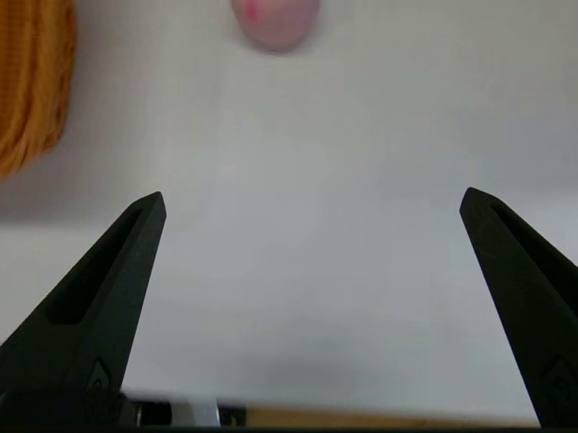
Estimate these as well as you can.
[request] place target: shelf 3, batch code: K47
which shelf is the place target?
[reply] shelf 3
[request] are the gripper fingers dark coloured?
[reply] Yes, both fingers are dark.
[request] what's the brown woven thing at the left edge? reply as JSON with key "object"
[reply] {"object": "basket"}
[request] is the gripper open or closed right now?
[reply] The gripper is open.
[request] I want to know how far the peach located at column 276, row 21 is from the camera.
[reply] 10.6 inches
